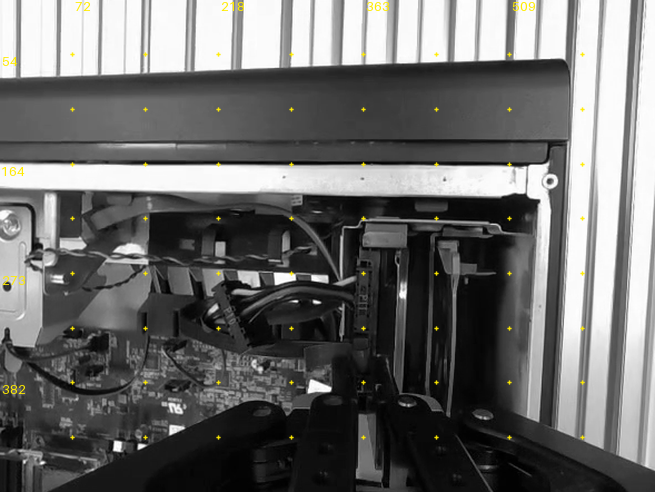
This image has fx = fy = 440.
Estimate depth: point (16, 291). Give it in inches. 10.4 inches.
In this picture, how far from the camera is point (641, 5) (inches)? 11.6 inches.
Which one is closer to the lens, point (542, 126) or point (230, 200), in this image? Point (542, 126).
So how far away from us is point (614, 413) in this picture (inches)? 12.0 inches.
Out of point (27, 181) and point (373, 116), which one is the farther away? Point (27, 181).
